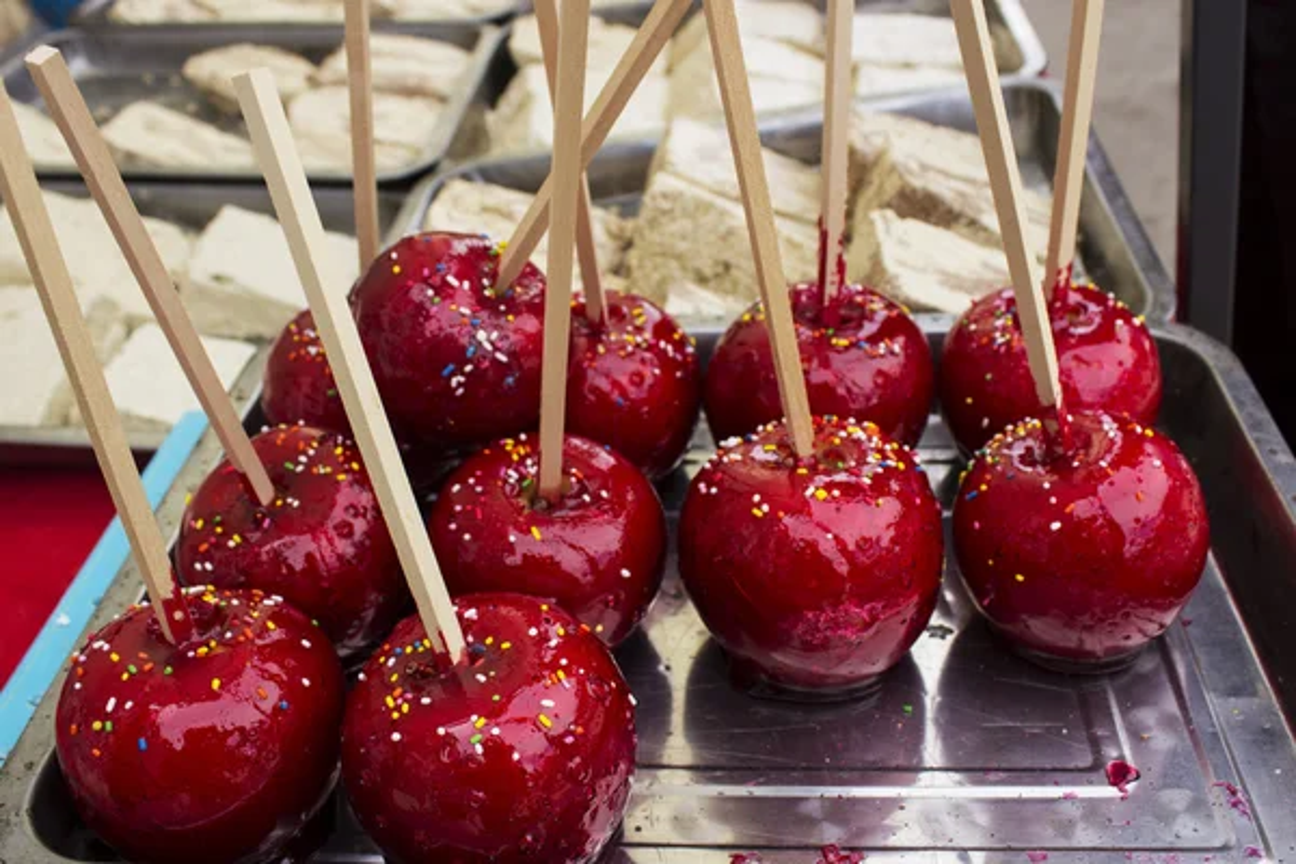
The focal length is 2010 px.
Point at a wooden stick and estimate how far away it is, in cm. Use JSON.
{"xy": [346, 355], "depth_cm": 46.6}
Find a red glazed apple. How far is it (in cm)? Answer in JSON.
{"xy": [813, 558], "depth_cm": 54.3}
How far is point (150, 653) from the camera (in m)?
0.519
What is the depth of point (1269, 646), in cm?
59.4
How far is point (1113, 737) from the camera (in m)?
0.564
